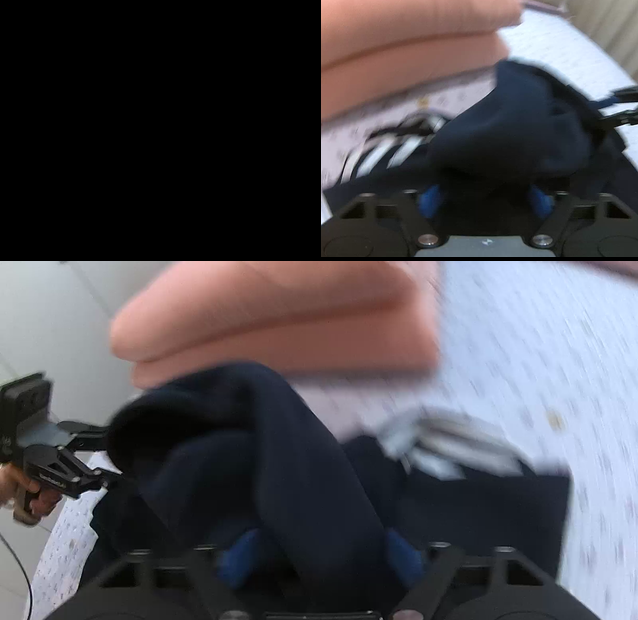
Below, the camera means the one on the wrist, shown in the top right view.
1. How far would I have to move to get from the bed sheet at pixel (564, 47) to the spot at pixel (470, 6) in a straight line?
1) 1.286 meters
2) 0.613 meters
2
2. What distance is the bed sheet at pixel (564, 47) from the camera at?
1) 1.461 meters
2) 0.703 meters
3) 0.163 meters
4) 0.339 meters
2
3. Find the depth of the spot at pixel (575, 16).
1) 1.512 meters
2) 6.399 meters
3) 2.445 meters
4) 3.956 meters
1
